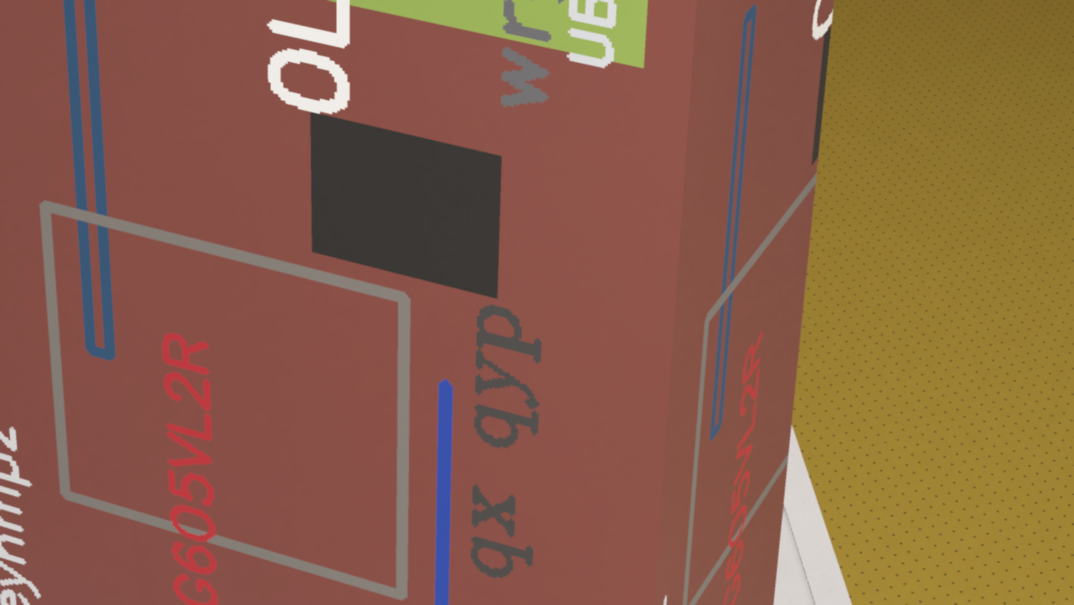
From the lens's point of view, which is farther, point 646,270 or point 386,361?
point 386,361

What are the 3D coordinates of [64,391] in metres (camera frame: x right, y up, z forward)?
(-0.073, -0.014, 0.397)

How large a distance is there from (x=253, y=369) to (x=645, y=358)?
0.211 ft

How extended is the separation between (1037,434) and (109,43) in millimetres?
2573

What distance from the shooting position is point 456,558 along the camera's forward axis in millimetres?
380

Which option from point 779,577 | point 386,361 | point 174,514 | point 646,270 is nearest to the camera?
point 646,270

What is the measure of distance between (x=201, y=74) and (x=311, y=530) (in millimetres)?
74

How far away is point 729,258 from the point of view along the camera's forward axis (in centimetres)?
36.3

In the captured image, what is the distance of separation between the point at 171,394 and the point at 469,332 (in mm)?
55

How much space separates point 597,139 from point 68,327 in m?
0.10

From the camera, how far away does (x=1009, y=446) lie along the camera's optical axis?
2.83 meters

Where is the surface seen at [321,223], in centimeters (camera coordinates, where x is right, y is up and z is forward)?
(-3.0, 1.1, 36.2)

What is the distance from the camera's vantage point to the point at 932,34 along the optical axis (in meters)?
3.79

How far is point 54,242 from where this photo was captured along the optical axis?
1.261 feet

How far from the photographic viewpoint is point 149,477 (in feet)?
1.31

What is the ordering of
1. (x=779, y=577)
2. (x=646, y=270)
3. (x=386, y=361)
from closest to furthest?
(x=646, y=270) → (x=386, y=361) → (x=779, y=577)

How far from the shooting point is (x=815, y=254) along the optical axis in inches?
125.78

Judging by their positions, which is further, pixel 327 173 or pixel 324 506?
pixel 324 506

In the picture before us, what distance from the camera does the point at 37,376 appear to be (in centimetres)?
39.8

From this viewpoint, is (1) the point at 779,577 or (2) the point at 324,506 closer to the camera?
(2) the point at 324,506

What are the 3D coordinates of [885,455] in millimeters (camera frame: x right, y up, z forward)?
(381, -167, 2807)

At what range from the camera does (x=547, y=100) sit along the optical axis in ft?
1.11
